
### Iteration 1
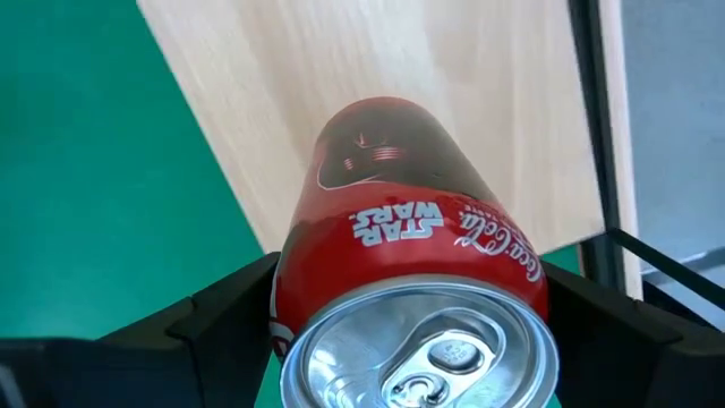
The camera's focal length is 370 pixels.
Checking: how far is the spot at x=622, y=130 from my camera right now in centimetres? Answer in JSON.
{"answer_cm": 18.1}
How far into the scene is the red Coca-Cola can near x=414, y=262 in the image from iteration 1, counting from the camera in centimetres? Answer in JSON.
{"answer_cm": 6.5}

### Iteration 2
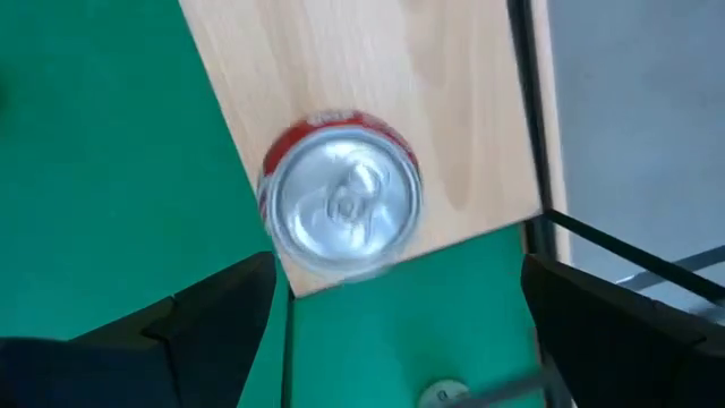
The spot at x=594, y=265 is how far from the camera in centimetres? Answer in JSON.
{"answer_cm": 32.6}

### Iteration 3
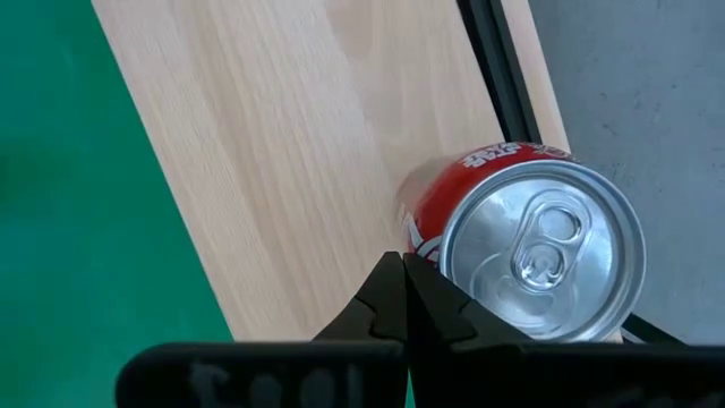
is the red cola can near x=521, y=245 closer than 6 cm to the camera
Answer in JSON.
{"answer": false}
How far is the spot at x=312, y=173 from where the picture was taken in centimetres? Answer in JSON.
{"answer_cm": 20.7}
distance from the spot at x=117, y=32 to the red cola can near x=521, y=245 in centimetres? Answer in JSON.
{"answer_cm": 24.0}
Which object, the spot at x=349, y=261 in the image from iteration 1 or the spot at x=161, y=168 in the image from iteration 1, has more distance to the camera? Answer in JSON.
{"answer": "spot at x=161, y=168 in the image from iteration 1"}
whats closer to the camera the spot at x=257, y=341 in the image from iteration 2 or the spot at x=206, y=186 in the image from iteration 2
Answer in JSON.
{"answer": "spot at x=257, y=341 in the image from iteration 2"}
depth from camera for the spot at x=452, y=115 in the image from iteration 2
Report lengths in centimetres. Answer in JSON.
{"answer_cm": 23.4}
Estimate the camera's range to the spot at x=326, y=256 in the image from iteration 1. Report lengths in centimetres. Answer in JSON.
{"answer_cm": 6.9}
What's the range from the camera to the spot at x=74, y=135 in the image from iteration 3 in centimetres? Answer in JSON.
{"answer_cm": 26.0}
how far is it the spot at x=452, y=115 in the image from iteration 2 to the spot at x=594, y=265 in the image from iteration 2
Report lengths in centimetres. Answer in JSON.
{"answer_cm": 20.7}
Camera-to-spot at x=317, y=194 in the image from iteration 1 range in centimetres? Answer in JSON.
{"answer_cm": 9.0}
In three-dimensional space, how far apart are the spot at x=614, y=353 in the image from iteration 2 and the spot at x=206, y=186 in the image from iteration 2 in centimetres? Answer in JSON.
{"answer_cm": 27.1}
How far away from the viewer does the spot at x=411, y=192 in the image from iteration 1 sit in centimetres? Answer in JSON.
{"answer_cm": 7.5}
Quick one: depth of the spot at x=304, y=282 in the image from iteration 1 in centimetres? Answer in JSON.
{"answer_cm": 7.0}
